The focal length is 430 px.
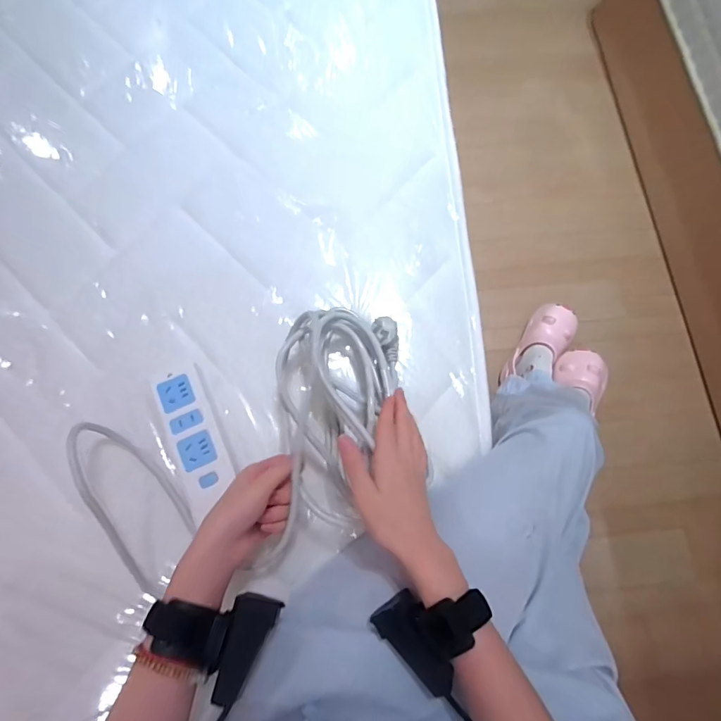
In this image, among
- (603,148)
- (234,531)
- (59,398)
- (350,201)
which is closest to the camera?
(234,531)

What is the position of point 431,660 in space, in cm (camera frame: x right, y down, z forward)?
(5.7, 24.0, 34.4)

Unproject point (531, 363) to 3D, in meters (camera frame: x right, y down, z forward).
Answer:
(0.366, 0.007, 0.918)

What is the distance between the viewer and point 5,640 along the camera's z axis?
0.436 m

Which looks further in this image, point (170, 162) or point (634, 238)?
point (634, 238)

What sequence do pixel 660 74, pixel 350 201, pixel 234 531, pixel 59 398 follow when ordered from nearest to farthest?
pixel 234 531 → pixel 59 398 → pixel 350 201 → pixel 660 74

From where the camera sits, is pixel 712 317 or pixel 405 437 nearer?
pixel 405 437

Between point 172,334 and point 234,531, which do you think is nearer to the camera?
point 234,531

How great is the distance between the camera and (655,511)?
0.900 metres

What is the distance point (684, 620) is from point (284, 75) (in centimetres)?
126.0

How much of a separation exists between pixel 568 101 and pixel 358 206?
3.382 feet

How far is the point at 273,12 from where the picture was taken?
2.141 ft

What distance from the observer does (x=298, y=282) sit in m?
0.521

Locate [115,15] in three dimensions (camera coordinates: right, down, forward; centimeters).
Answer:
(-36.5, -51.4, 64.0)

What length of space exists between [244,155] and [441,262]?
299 millimetres

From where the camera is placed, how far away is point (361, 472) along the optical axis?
36.7cm

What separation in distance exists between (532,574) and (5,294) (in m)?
0.669

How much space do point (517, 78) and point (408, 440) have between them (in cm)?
124.6

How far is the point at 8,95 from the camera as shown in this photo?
599mm

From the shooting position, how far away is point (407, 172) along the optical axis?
584mm

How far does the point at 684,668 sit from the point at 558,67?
152.5 cm

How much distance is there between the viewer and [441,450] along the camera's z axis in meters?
0.485

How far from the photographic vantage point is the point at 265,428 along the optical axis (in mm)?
478
